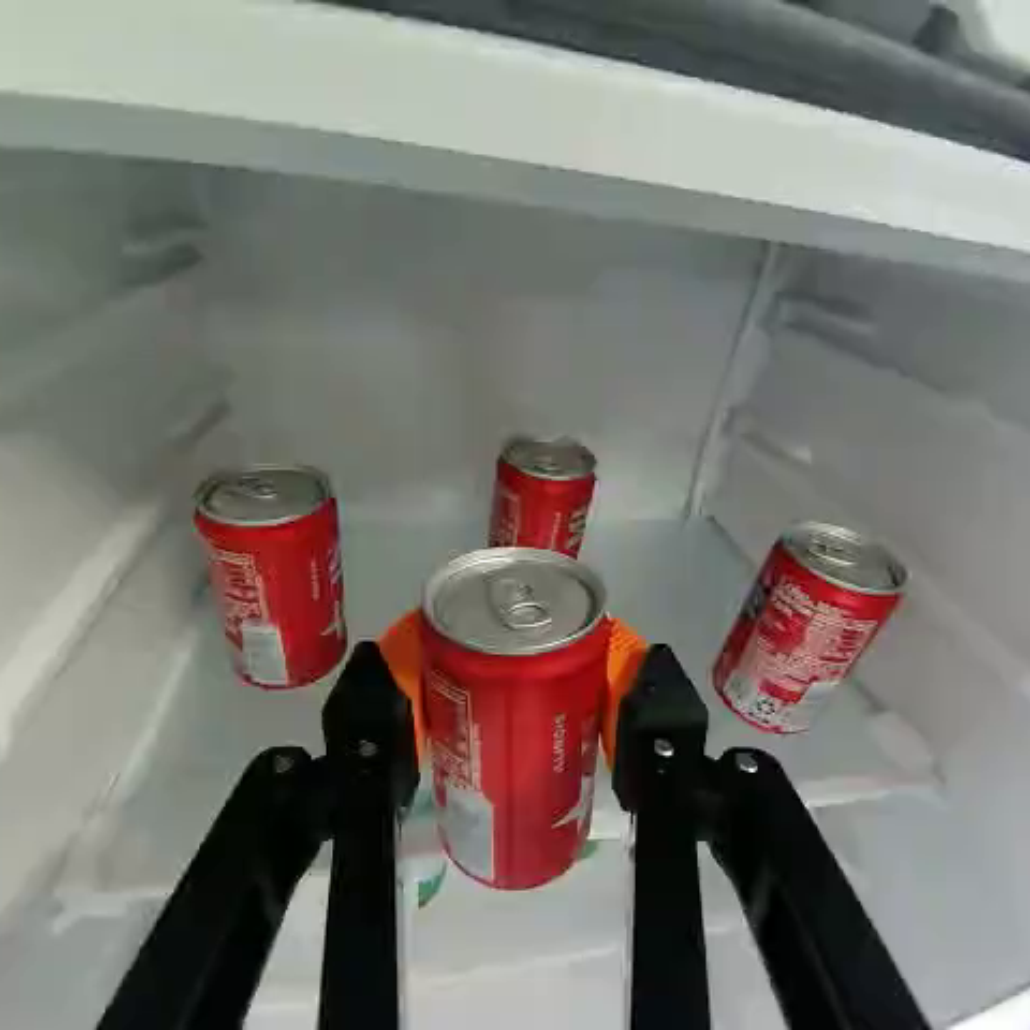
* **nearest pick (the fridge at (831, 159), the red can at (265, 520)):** The fridge
